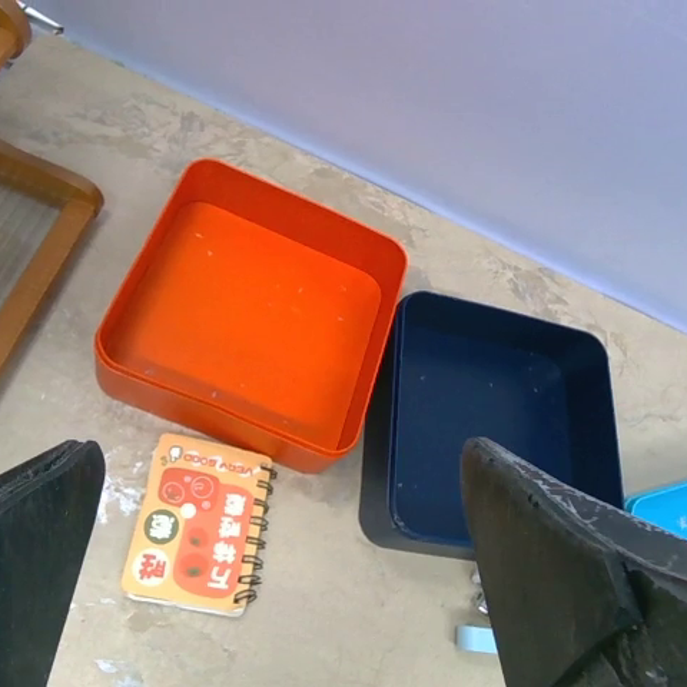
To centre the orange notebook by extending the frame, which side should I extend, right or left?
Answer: Left.
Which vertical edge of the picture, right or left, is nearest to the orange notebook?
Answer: Left.
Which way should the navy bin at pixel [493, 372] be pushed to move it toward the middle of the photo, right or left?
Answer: Left.
